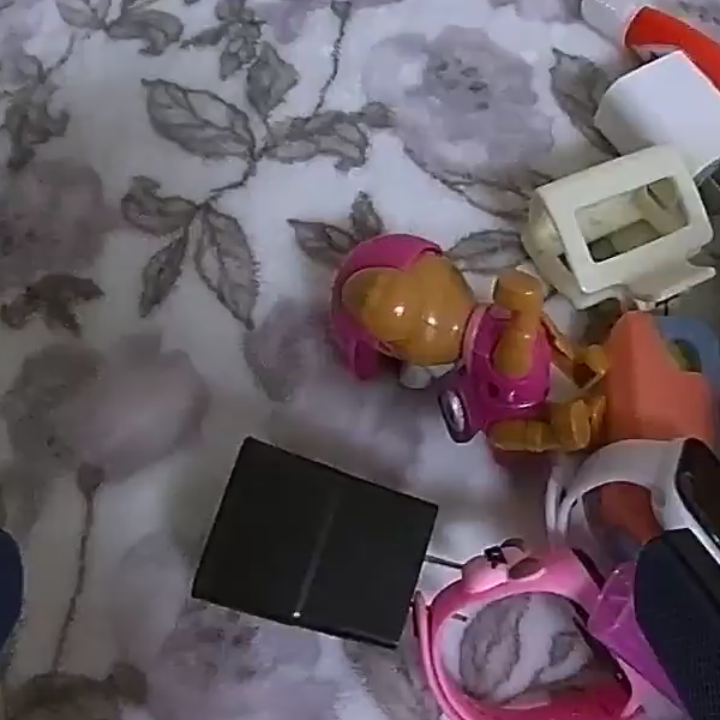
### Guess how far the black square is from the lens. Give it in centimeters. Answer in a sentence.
Looking through the camera, the black square is about 16.6 cm away.

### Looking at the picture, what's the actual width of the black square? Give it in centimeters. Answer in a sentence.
The black square has a width of 5.0 cm.

